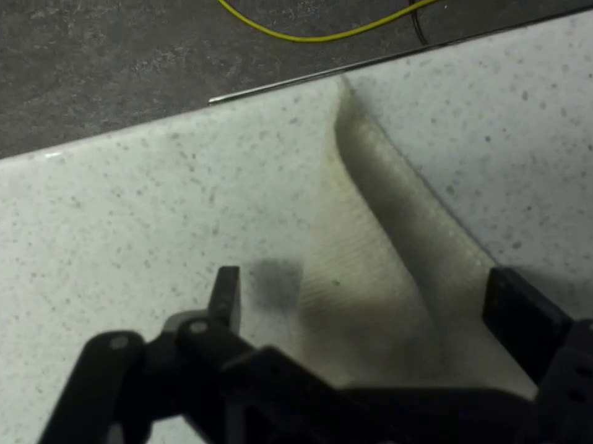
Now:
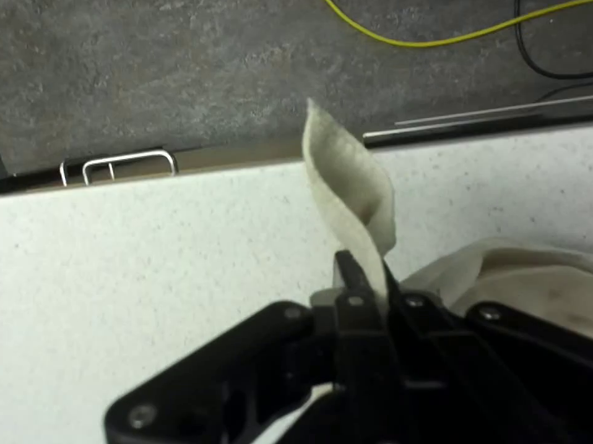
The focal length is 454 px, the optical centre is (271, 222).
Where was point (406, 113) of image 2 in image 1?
hidden
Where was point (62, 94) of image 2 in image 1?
out of view
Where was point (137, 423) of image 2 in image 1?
on the gripper
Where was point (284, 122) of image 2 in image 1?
hidden
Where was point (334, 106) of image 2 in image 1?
hidden
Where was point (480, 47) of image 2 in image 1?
[380, 38]
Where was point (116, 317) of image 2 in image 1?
out of view
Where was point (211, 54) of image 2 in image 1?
[96, 64]
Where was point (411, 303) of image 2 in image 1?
on the gripper
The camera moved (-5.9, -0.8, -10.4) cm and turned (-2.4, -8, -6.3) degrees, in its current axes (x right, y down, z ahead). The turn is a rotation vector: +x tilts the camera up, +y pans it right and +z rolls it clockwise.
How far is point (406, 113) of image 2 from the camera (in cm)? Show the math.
In image 1: hidden, so can't triangulate
Depth by eye ≈ 110.3 cm
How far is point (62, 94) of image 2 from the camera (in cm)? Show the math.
In image 1: out of view, so can't triangulate
Depth by eye ≈ 141.8 cm
